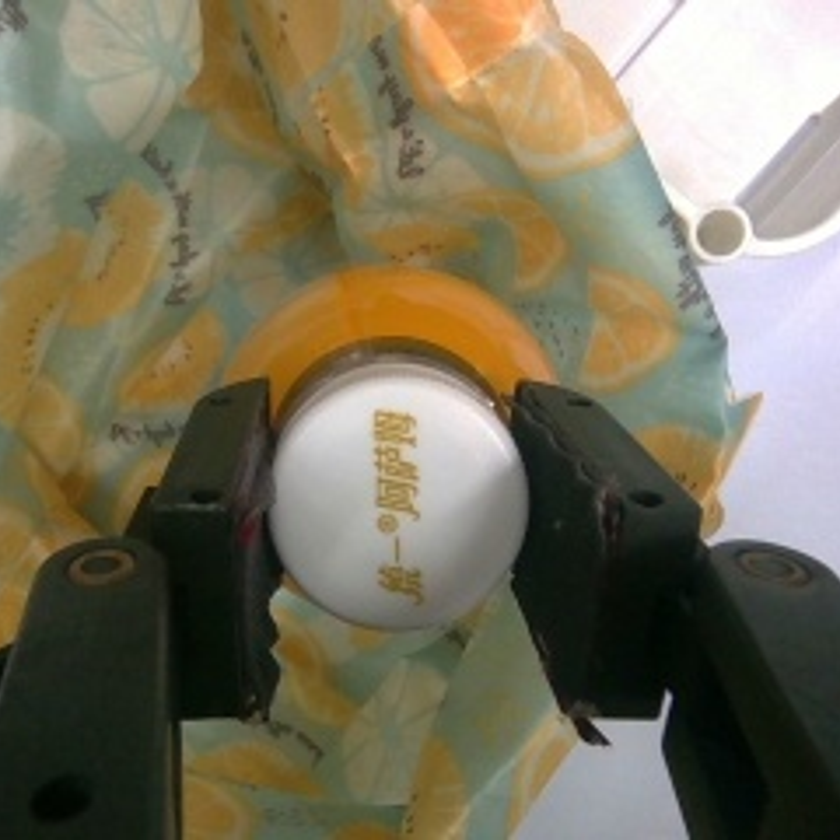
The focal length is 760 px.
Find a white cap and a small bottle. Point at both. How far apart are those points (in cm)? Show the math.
White cap: at (400, 481), depth ≈ 9.1 cm
Small bottle: at (421, 355), depth ≈ 9.8 cm
Difference in the image plane ≈ 1.6 cm
Depth difference = 9.8 − 9.1 = 0.7 cm
Distance = √(difference in the image plane² + depth difference²) = √(1.6² + 0.7²) = 1.7 cm
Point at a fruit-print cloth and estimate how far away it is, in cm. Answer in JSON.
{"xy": [71, 183], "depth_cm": 15.1}
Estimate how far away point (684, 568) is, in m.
0.074
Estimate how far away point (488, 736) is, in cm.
15.7
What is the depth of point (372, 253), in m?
0.191
